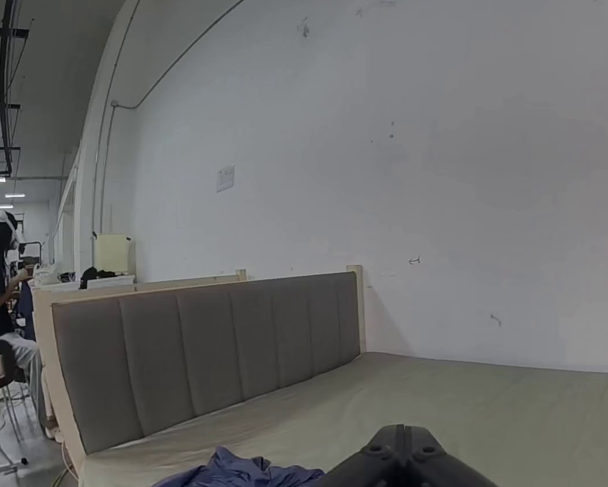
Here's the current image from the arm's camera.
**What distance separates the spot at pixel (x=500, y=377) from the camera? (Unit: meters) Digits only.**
0.84

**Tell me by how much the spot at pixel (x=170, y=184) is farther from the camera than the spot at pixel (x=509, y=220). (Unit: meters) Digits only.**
1.93

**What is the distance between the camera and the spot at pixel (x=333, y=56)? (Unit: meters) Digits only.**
1.63

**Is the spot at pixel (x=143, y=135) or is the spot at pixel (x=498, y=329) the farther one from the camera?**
spot at pixel (x=143, y=135)

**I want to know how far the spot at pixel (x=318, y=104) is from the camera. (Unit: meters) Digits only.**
1.67

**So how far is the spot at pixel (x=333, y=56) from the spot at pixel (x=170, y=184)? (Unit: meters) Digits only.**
1.92

